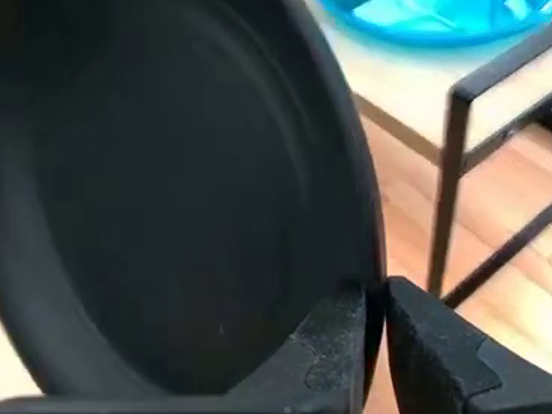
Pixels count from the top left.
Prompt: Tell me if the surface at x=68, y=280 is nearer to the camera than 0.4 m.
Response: yes

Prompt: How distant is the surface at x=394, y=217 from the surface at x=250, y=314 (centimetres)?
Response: 24.2 cm

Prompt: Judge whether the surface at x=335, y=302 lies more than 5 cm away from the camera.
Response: yes

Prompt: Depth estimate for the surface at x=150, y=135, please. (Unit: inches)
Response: 6.1 in

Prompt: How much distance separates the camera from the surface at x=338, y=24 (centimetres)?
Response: 27.3 cm

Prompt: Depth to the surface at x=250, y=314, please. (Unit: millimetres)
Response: 145 mm

